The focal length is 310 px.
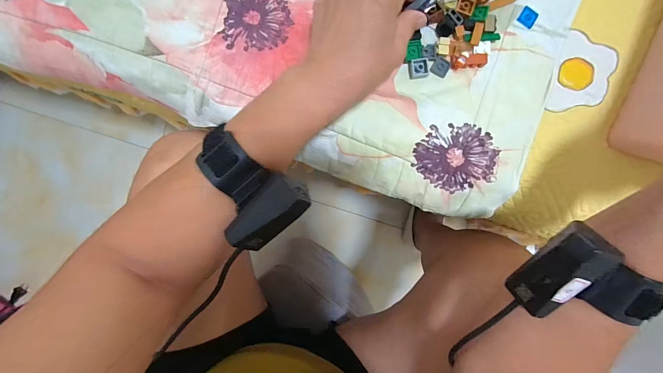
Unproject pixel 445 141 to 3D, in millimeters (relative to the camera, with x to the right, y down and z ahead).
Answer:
(114, -45, 315)

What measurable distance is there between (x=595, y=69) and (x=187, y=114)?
41.6 centimetres

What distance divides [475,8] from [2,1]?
457mm

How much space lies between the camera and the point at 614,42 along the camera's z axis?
317mm

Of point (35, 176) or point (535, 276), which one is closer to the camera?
point (535, 276)

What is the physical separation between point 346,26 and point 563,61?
0.233 metres

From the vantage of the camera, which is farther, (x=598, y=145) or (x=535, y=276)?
(x=598, y=145)

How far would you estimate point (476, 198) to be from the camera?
1.061ft

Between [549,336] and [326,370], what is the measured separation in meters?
0.260

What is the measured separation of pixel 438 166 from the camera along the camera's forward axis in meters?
0.320

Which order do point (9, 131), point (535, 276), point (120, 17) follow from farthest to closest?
point (9, 131), point (120, 17), point (535, 276)

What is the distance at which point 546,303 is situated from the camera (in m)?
0.215

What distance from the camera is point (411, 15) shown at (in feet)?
0.916

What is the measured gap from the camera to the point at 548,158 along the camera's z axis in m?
0.318

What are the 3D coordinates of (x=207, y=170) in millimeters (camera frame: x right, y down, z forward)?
(-94, -12, 237)

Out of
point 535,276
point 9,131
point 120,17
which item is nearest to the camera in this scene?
point 535,276

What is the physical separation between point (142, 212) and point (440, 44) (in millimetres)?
303

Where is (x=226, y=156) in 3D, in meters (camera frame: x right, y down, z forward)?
(-0.080, -0.023, 0.239)

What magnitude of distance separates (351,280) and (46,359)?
1.926 feet

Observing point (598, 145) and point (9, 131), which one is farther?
point (9, 131)

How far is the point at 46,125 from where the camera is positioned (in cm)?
80.2

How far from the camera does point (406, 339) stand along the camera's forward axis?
379 mm

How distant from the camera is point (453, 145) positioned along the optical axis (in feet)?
1.036
